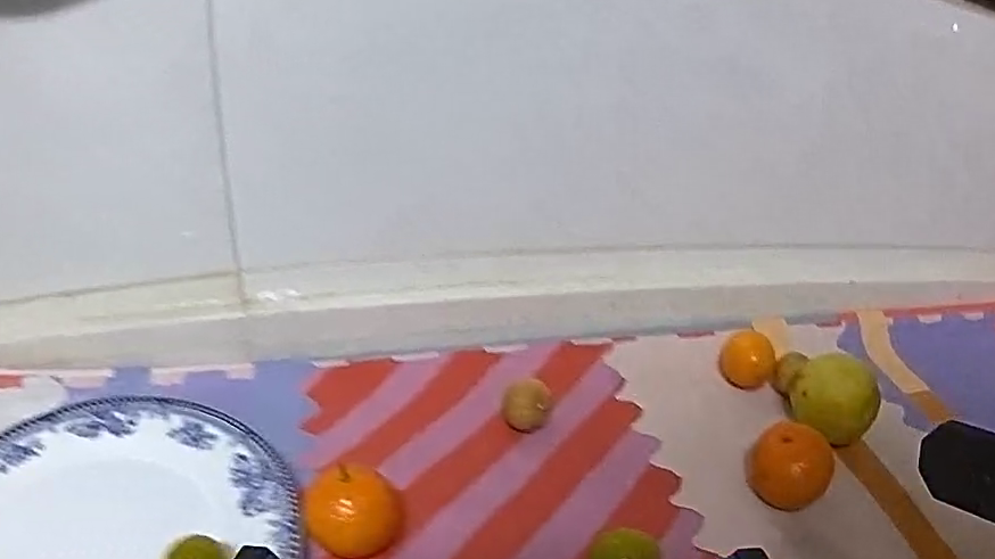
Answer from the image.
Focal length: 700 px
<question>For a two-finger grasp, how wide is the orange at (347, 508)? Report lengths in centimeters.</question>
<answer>4.1</answer>
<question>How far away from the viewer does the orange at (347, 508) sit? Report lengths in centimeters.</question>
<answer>27.3</answer>
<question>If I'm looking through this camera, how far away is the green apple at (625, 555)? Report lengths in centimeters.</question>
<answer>26.6</answer>
